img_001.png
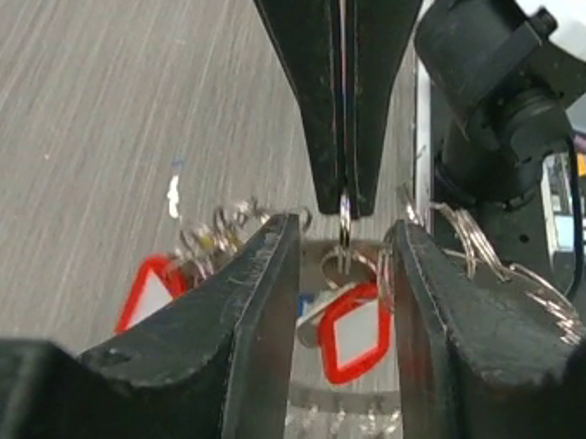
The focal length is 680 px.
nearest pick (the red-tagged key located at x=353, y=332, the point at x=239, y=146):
red-tagged key located at x=353, y=332
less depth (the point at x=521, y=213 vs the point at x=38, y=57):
point at x=521, y=213
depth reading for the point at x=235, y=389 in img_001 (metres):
0.074
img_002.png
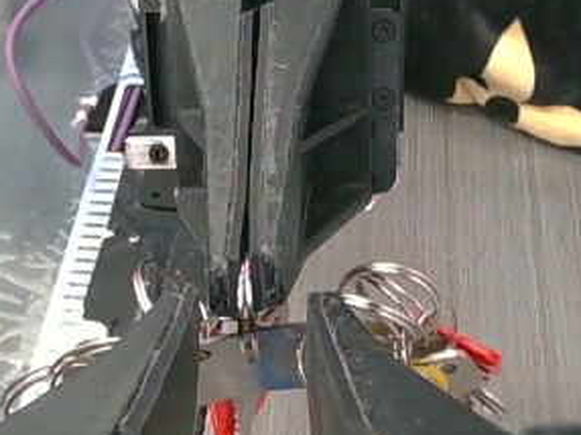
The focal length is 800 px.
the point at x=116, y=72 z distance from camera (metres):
0.730
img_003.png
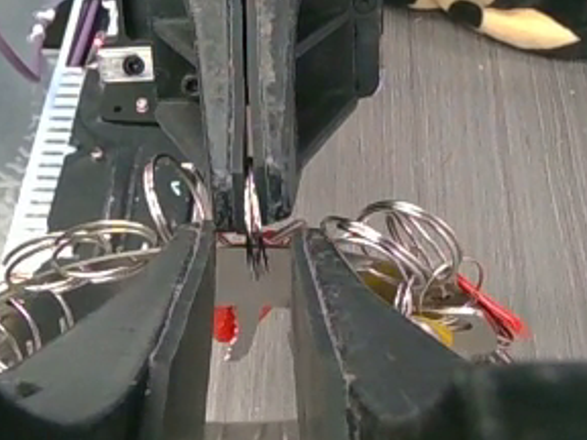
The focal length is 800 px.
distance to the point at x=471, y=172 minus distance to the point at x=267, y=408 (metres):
0.081
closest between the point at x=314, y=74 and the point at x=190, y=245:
point at x=190, y=245
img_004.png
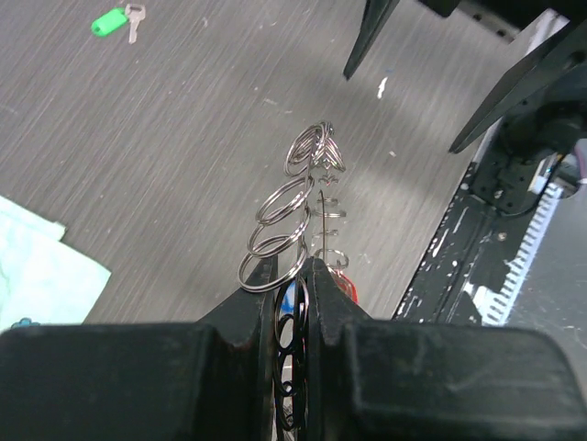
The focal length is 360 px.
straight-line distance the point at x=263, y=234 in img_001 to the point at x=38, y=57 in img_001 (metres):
0.434
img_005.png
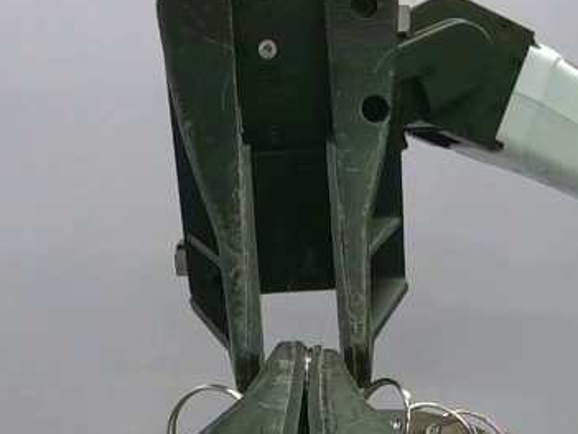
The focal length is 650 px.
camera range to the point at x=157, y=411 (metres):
0.737
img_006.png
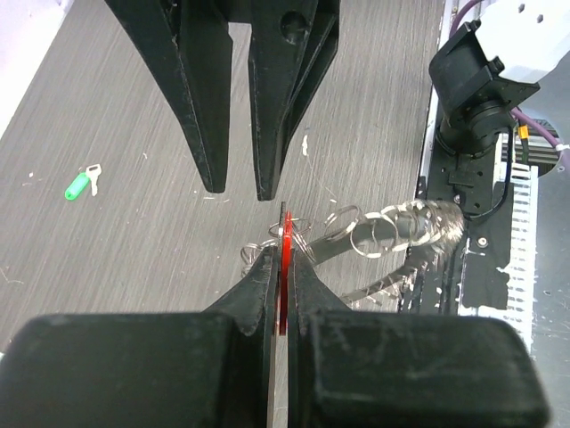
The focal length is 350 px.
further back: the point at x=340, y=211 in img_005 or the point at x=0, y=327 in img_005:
point at x=0, y=327 in img_005
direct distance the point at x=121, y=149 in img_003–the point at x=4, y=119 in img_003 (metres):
0.102
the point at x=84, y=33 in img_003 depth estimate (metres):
0.668
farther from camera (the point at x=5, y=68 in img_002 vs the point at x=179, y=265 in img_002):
point at x=5, y=68 in img_002
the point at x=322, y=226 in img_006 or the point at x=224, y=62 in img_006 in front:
point at x=224, y=62 in img_006
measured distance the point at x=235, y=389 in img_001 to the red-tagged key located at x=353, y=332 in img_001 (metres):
0.122
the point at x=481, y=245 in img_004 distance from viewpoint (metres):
0.459
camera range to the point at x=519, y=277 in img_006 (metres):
0.370
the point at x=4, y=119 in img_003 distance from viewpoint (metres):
0.625
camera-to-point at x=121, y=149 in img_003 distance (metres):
0.610
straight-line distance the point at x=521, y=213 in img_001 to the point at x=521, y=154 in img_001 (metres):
0.090
